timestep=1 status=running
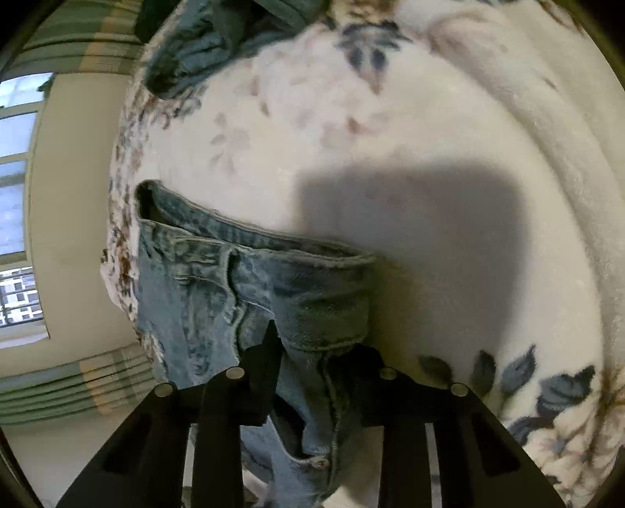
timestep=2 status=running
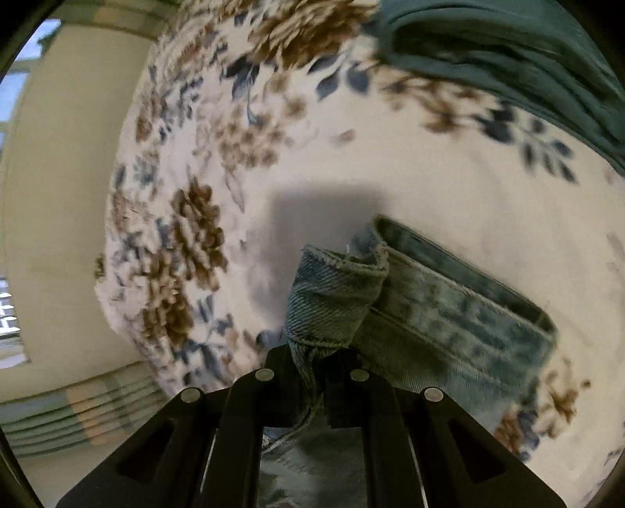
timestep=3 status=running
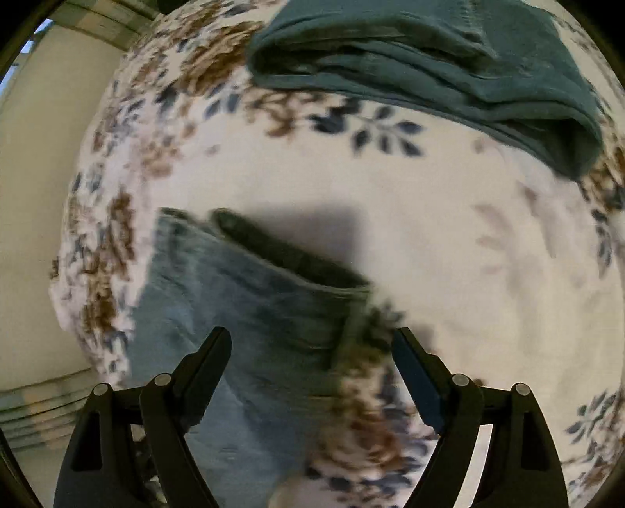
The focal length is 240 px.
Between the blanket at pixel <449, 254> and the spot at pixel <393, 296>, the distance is 1.7 inches.
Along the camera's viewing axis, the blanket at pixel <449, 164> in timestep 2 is 5.0 inches out.
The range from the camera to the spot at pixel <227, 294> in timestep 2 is 9.8 inches.
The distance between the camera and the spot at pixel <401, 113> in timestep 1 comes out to 2.8 inches.
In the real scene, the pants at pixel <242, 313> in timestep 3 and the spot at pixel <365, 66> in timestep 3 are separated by 8.4 inches, point to point.
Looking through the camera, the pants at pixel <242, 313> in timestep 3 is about 6.7 inches away.
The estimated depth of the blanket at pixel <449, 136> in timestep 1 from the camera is 2.5 inches.
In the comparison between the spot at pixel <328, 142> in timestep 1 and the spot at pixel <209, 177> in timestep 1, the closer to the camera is the spot at pixel <328, 142> in timestep 1.
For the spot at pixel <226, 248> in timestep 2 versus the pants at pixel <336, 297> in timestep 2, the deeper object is the spot at pixel <226, 248> in timestep 2.
